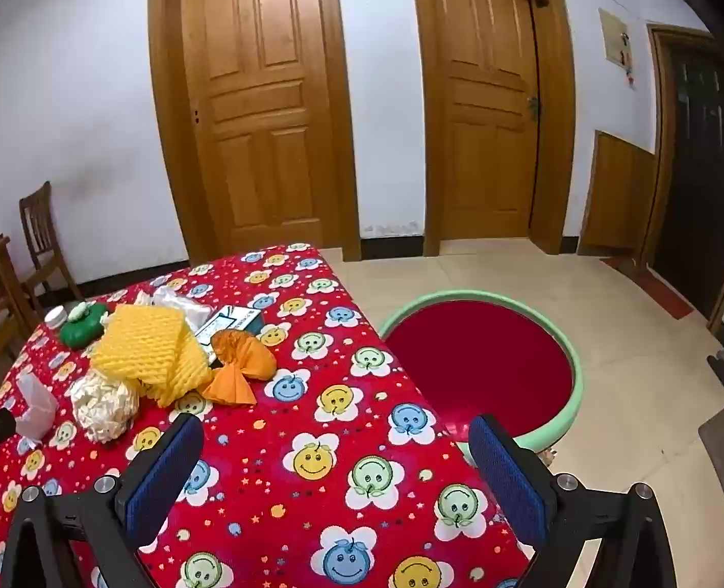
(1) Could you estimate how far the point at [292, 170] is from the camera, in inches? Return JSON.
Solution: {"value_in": 64.5}
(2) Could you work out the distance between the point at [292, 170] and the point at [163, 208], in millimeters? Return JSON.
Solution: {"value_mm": 754}
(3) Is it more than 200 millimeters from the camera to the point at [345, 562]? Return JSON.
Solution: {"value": false}
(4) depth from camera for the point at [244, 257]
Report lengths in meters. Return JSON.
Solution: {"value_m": 0.482}
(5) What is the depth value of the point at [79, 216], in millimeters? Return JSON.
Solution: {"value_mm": 1330}
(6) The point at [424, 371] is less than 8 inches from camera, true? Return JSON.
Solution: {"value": false}
